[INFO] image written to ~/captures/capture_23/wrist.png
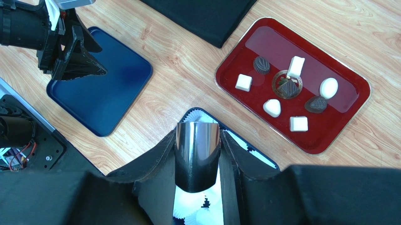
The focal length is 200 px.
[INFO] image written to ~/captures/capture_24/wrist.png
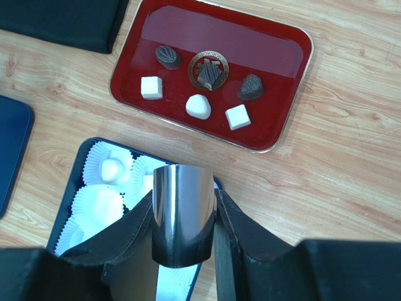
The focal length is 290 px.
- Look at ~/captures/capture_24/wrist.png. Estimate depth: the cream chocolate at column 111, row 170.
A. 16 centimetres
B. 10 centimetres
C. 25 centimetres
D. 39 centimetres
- D
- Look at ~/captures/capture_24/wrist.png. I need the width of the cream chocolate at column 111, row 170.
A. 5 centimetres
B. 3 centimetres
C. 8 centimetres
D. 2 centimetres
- B
